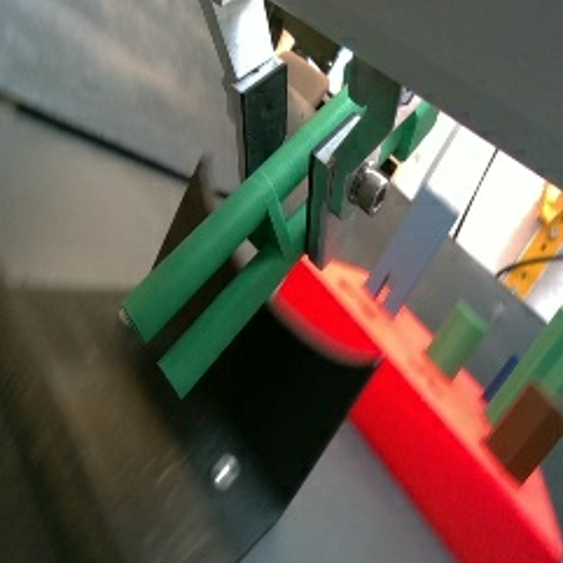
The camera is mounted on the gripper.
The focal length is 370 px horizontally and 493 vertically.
So how far away from us is the point at (x=185, y=398) in this picture? 6.6 inches
the depth at the point at (x=17, y=295)? 5.8 inches
Judging from the image, how far is the point at (x=52, y=435) from the point at (x=185, y=398)? 2.3 inches
Report the depth value at the point at (x=52, y=435). 4.8 inches
Say which is nearer to the lens: the point at (x=216, y=550) or the point at (x=428, y=192). The point at (x=216, y=550)
distance camera the point at (x=512, y=185) 23.3 inches
Can you tell how far the point at (x=124, y=372) is from the camera? 6.1 inches
Please give distance of the point at (x=216, y=550) from the point at (x=124, y=372). 2.6 inches
